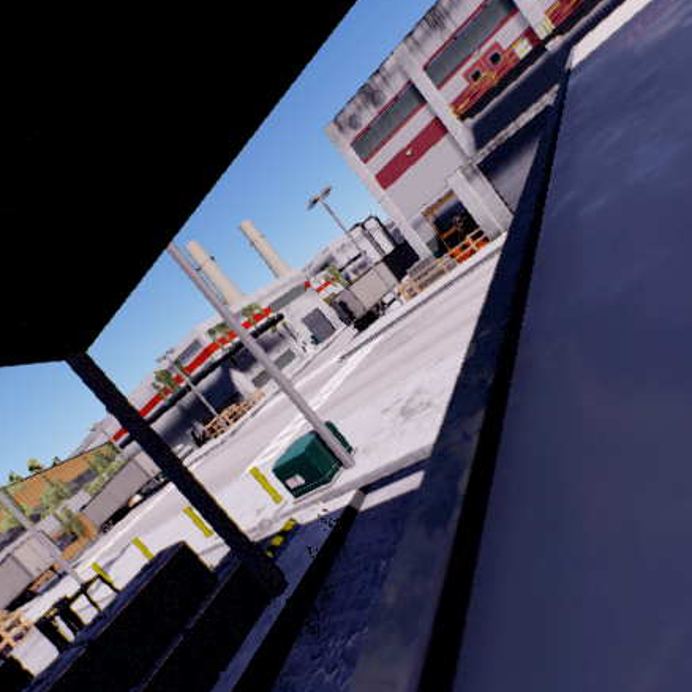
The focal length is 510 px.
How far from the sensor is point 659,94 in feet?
3.64

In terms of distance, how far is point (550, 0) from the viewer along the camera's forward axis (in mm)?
32543

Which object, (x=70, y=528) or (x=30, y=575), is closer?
(x=30, y=575)

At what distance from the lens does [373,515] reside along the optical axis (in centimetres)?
1003

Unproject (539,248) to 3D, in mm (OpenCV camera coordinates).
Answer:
(317, -158, 824)

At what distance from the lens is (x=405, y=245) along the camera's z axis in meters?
53.6

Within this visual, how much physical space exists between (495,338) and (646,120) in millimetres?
739

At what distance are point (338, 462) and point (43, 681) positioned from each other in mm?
6832

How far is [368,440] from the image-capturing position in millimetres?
12751

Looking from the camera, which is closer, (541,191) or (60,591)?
(541,191)

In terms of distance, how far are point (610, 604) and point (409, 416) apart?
39.4 ft

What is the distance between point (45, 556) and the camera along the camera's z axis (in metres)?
39.3

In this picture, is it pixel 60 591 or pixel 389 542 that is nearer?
pixel 389 542

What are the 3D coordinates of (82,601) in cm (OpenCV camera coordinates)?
(-1149, 1118, 2212)

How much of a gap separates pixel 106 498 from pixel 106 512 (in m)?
2.45

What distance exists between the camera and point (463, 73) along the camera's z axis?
36.3m

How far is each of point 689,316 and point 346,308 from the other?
4594 centimetres

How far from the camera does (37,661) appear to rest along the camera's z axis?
1856 cm

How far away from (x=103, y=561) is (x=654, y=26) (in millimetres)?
33996

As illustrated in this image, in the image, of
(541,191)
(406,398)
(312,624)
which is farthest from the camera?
(406,398)

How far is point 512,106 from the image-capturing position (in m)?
35.9

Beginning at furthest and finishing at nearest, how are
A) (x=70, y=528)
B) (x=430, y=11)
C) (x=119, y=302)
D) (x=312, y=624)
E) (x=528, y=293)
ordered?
(x=70, y=528), (x=430, y=11), (x=312, y=624), (x=119, y=302), (x=528, y=293)

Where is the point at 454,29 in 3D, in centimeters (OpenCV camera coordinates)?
(755, -2198, 3546)
